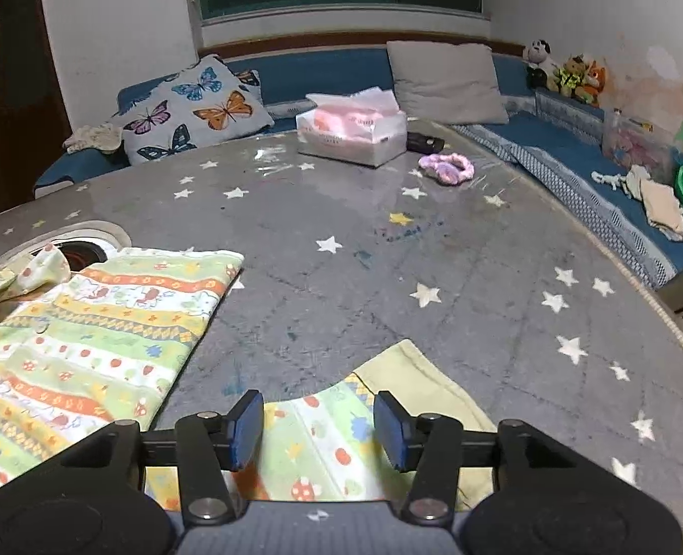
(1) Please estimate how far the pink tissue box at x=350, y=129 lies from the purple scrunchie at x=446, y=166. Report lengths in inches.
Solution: About 4.8 inches
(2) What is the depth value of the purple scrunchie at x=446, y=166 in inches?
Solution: About 15.6 inches
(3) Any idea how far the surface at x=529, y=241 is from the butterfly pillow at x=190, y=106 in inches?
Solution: About 58.5 inches
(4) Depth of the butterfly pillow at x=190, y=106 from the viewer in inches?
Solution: About 53.8 inches
